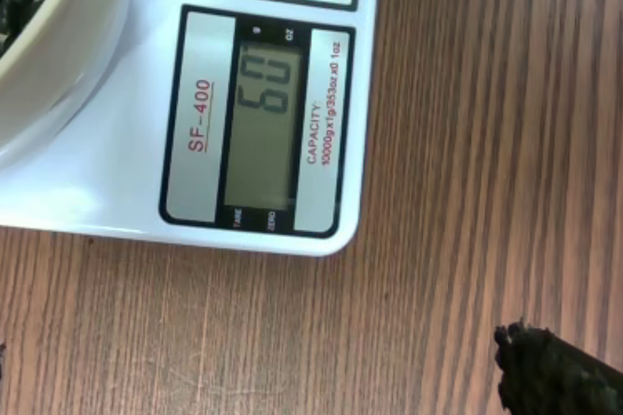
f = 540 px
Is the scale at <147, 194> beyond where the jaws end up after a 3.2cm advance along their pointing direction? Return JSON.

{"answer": true}

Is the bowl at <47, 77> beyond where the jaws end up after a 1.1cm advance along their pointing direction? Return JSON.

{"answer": true}

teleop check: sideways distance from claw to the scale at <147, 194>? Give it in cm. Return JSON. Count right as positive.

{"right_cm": -3.4}

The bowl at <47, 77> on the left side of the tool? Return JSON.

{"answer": true}

